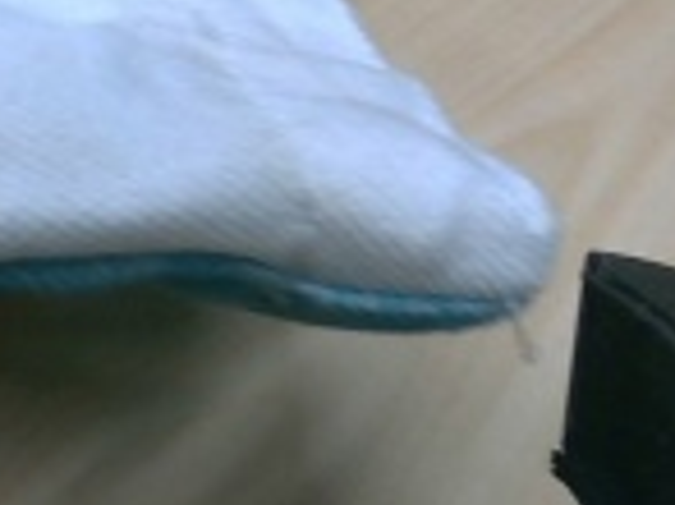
(1) Depth comparison between point (443, 397) and point (594, 52): which is farther?
(A) point (443, 397)
(B) point (594, 52)
Solution: B
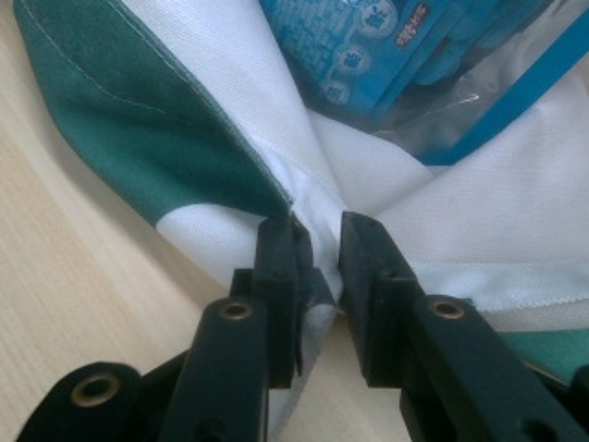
(2) Depth comparison between point (26, 260) and point (332, 218): which is farther?
(A) point (332, 218)
(B) point (26, 260)
Solution: B
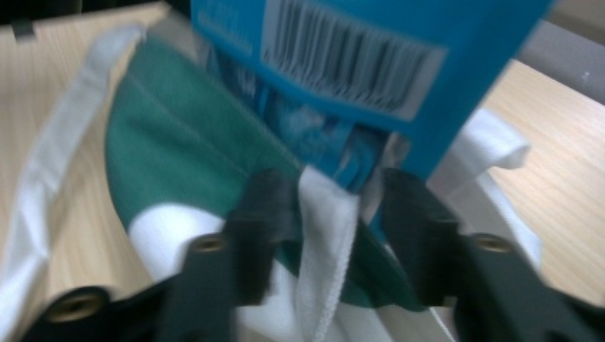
(3) Depth comparison between point (36, 83) and point (120, 254): which is farther?
(A) point (120, 254)
(B) point (36, 83)
Solution: B
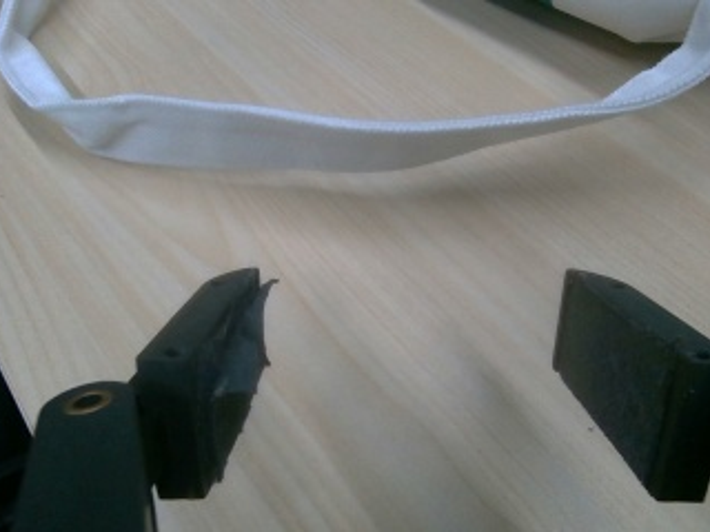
(4) Depth comparison between point (78, 156) and point (635, 508): which is farther?
(A) point (78, 156)
(B) point (635, 508)
Solution: A
